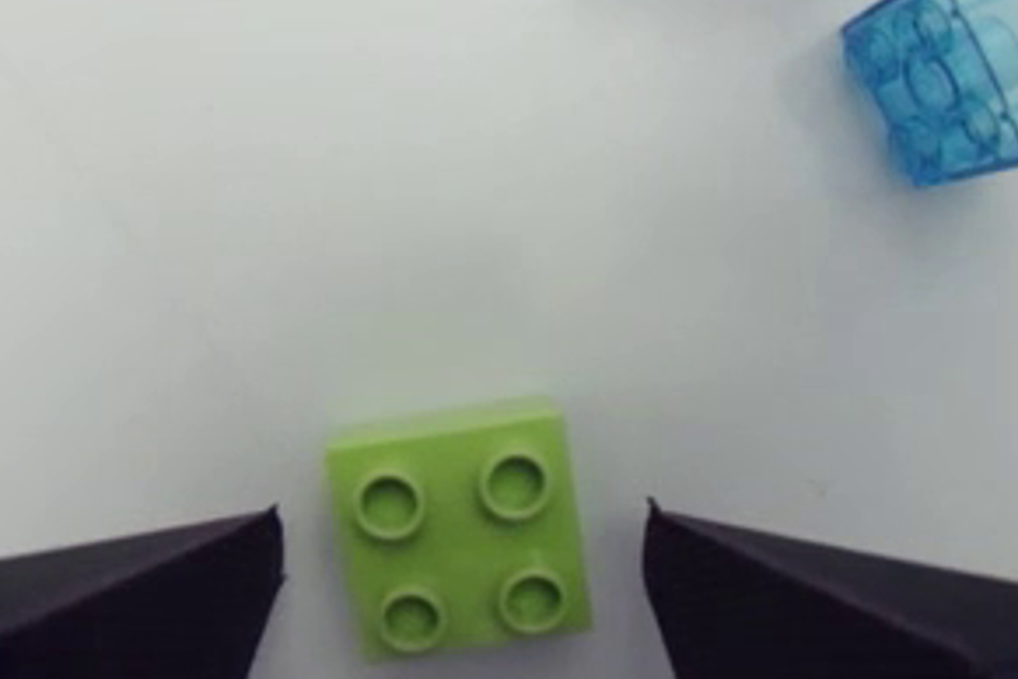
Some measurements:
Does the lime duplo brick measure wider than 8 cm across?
No

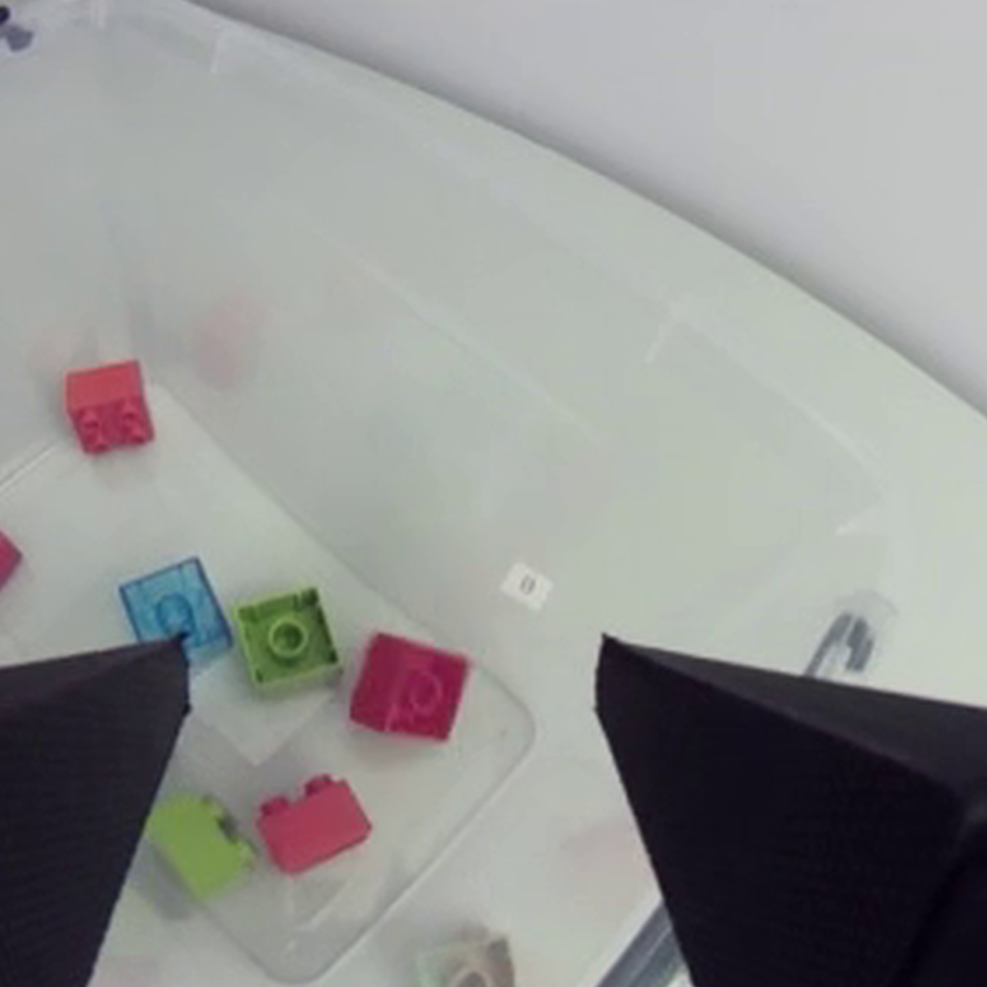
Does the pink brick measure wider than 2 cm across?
Yes

